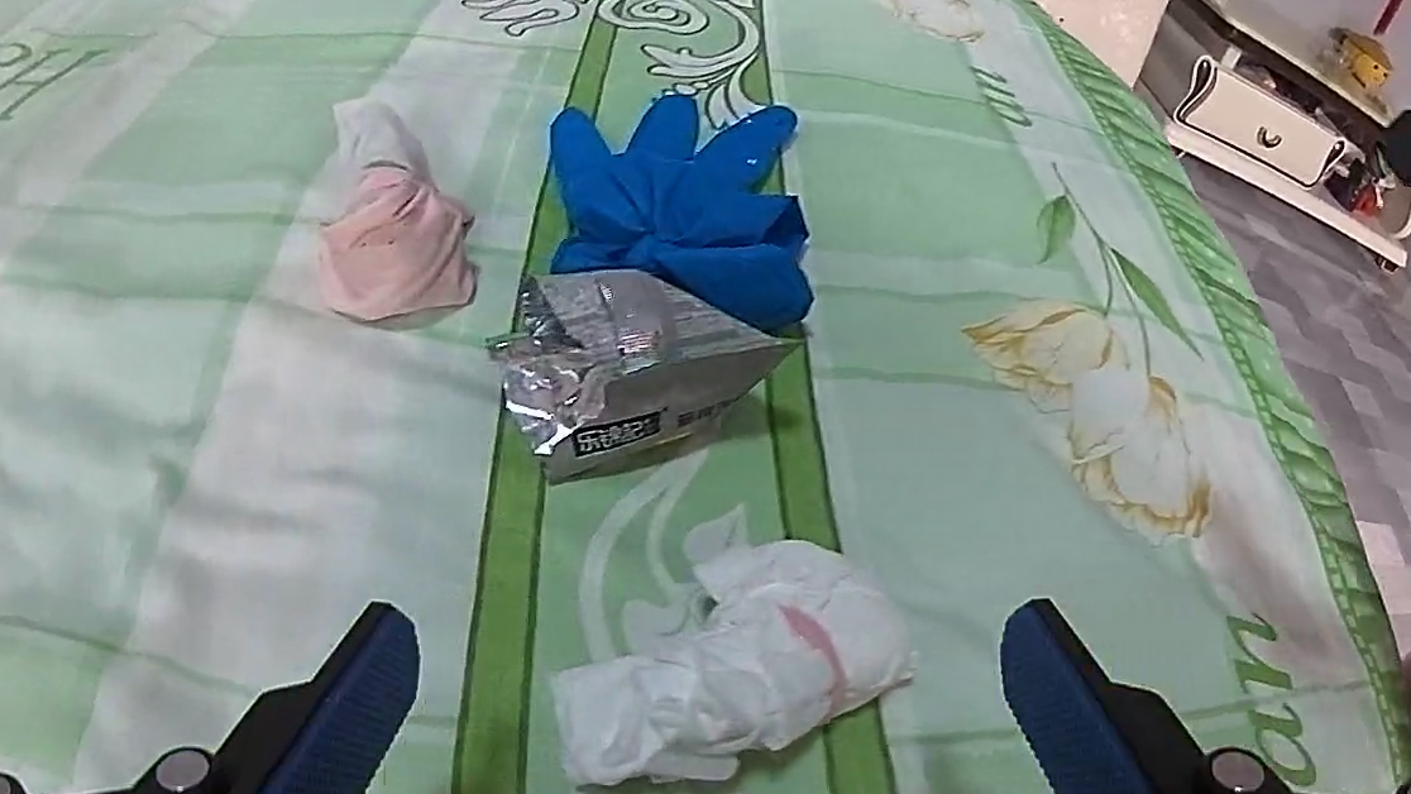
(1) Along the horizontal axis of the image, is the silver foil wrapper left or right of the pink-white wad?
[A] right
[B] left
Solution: [A]
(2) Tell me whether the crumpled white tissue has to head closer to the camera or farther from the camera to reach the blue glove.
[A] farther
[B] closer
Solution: [A]
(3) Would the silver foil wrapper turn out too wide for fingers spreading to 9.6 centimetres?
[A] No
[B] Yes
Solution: [A]
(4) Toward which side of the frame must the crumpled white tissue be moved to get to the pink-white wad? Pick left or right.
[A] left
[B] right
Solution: [A]
